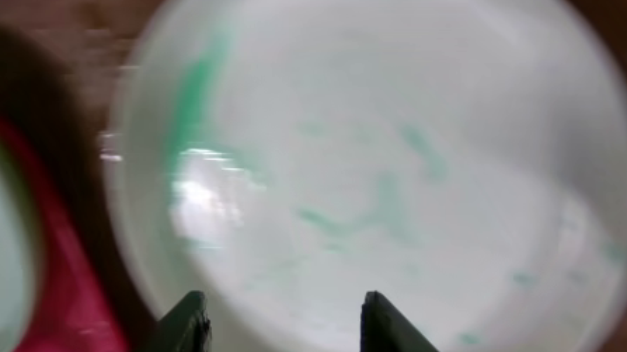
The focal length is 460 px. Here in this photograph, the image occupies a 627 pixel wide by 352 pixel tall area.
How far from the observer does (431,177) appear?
0.556 feet

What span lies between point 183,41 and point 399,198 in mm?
104

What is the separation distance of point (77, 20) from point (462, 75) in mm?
165

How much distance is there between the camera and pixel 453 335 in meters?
0.181

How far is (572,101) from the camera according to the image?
0.504 feet

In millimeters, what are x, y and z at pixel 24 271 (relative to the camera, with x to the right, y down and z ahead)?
(-142, 47, 217)

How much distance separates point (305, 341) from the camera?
19.9cm

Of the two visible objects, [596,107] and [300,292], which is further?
[300,292]

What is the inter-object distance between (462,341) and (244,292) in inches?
3.52

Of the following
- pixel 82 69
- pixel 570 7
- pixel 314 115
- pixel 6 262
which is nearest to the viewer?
pixel 570 7

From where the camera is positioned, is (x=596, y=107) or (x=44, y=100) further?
(x=44, y=100)

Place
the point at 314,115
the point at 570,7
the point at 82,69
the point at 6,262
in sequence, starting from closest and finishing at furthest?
the point at 570,7 < the point at 314,115 < the point at 82,69 < the point at 6,262

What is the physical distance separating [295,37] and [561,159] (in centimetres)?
10.2

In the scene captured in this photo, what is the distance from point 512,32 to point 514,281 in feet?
0.287

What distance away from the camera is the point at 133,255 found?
0.656 feet

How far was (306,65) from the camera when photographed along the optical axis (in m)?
0.170

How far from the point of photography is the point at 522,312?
0.172 metres

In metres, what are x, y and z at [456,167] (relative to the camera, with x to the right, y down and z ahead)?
(0.051, -0.003, 0.166)

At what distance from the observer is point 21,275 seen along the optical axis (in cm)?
21.9

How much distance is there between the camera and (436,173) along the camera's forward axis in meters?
0.168

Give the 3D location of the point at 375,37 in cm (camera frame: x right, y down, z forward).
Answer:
(2.2, -5.0, 16.2)

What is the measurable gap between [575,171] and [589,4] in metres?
0.055

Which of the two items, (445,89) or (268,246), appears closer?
(445,89)
